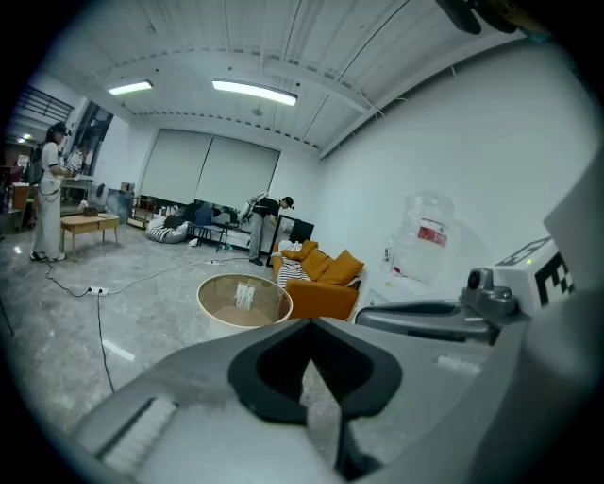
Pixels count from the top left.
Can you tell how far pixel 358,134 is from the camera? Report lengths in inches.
71.4 inches

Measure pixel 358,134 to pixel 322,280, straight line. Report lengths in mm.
2205 millimeters

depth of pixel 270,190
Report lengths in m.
3.021 meters

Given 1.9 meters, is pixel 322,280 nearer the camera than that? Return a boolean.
true

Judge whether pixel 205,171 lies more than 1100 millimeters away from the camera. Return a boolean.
true

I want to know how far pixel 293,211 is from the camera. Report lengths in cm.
315.9 centimeters

